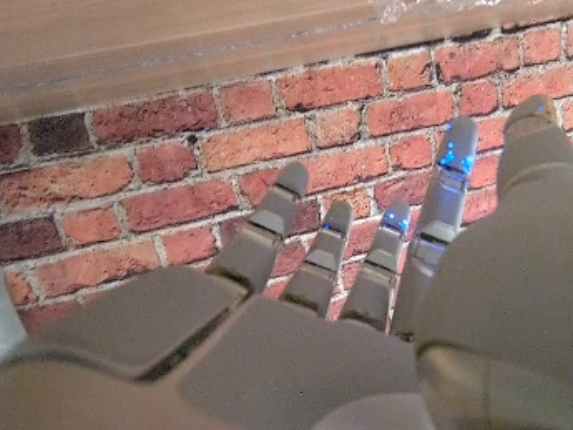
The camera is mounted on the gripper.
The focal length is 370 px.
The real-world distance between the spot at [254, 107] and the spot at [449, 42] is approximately 37.6 cm.
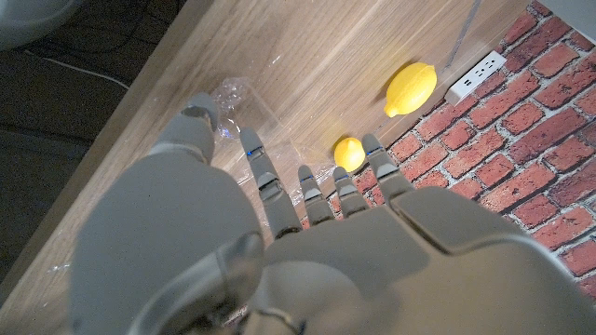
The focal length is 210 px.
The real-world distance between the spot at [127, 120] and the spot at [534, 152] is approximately 93.1 cm.
